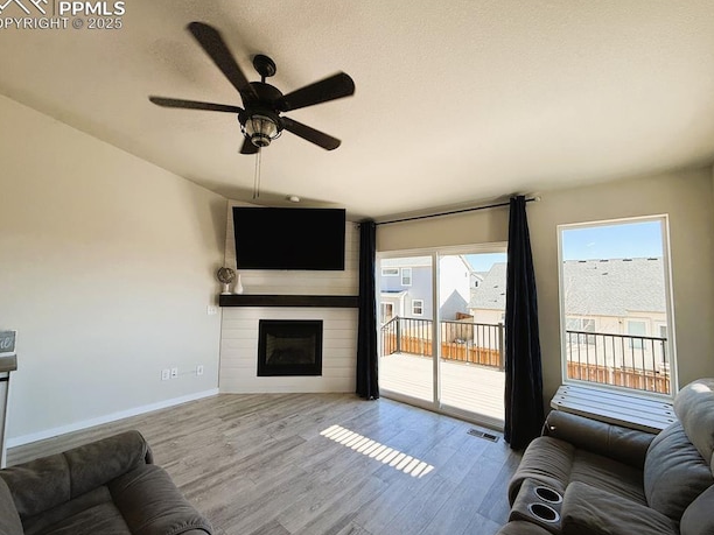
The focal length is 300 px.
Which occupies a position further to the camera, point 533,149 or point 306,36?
point 533,149

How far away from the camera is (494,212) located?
11.1 ft

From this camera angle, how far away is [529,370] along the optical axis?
286 cm

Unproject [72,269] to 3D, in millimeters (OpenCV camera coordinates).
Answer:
(-2818, 21, 2881)

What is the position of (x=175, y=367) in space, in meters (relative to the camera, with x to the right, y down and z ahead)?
(-2.23, 1.23, 3.59)

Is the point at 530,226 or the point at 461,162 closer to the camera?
the point at 461,162

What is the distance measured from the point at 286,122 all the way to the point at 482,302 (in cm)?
301

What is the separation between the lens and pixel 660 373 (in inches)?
103

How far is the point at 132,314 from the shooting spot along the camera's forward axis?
327 cm

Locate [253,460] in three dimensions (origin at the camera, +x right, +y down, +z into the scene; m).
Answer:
(-0.88, 1.65, 2.50)

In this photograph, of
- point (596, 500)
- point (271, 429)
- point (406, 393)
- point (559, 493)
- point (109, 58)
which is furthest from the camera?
point (406, 393)

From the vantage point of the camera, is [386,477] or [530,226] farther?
[530,226]

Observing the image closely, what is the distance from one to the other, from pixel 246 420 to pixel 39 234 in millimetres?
2697

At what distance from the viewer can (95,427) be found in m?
2.97

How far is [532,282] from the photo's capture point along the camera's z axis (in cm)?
295

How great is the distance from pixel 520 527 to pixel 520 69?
2.21m

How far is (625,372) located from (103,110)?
522 centimetres

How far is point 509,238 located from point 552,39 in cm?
197

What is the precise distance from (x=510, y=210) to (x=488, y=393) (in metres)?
2.32

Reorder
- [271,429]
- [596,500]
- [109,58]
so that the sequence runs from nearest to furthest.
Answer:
[596,500] → [109,58] → [271,429]

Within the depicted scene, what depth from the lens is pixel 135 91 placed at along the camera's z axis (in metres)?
2.16

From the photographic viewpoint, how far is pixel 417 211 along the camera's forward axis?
3958 millimetres

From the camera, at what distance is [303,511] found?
6.42 ft
